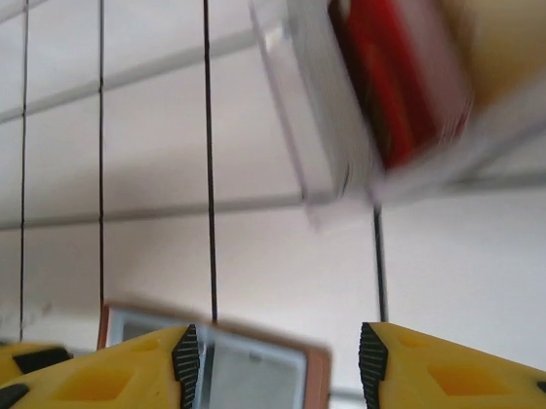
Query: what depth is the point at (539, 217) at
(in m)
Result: 0.160 m
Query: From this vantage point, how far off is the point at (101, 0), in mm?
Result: 294 mm
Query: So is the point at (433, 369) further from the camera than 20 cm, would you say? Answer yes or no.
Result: No
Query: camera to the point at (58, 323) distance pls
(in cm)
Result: 29.6 cm
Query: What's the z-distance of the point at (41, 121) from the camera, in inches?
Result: 12.7 in
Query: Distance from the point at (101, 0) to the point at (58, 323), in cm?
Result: 25.4 cm
